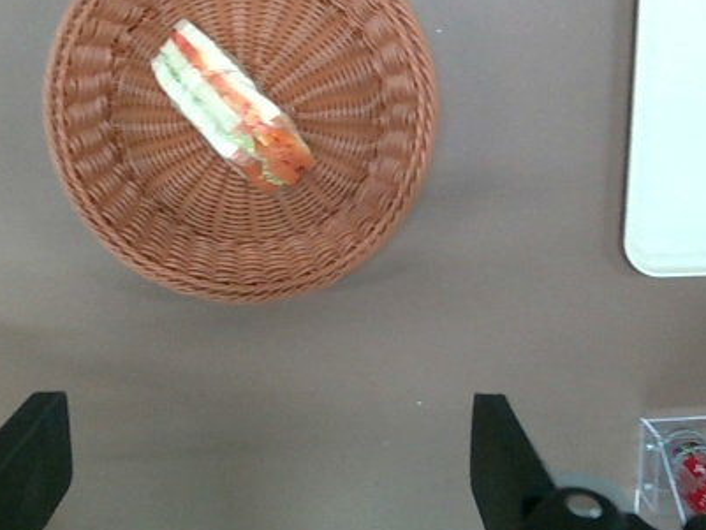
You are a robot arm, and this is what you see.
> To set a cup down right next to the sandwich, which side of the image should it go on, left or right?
left
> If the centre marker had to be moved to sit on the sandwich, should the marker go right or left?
left
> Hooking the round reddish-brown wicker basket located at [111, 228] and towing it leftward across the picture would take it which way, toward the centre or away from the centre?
away from the centre
